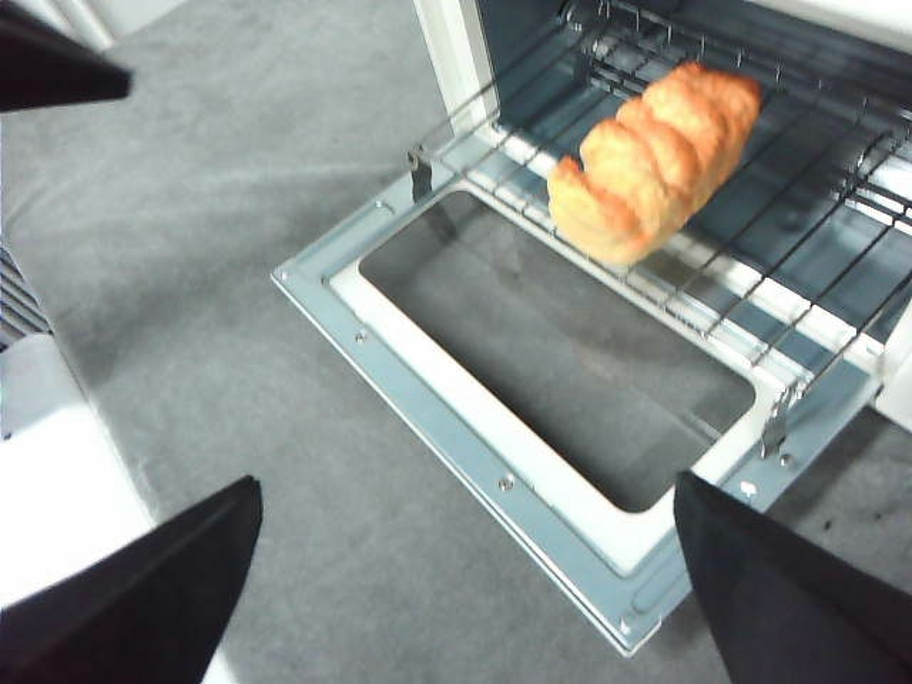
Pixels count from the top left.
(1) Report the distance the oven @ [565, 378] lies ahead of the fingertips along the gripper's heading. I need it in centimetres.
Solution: Looks like 22.5 cm.
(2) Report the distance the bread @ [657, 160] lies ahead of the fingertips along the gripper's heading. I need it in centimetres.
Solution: Looks like 17.9 cm.
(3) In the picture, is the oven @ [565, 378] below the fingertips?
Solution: No.
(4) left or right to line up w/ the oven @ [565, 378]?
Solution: It's right for the oven @ [565, 378].
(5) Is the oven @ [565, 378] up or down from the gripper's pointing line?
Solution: For pointing at the oven @ [565, 378], the required vertical shift in the end effector's frame is down.
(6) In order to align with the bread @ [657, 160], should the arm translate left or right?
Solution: Right, I think.
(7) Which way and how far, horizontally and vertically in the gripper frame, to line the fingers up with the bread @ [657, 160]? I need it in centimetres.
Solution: It's 8.0 cm to the right and 4.4 cm up in the gripper's frame.
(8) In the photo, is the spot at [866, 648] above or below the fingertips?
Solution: The spot at [866, 648] appears below the fingertips in the photo.
